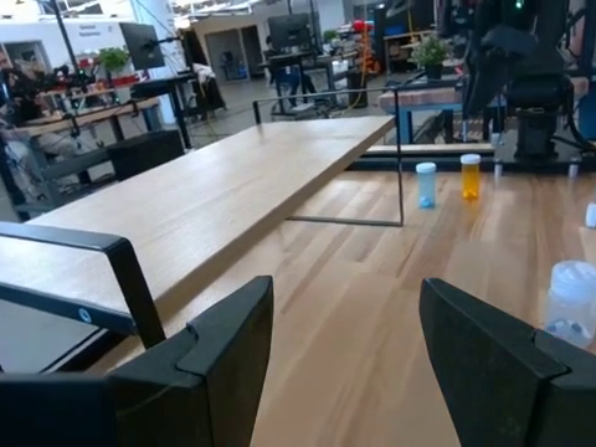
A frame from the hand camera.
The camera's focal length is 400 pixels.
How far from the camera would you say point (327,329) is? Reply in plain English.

Approximately 365 mm.

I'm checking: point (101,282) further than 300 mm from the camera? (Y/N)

N

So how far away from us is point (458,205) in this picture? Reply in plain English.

Point (458,205) sits about 562 mm away.

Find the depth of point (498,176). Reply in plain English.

Close to 636 mm.

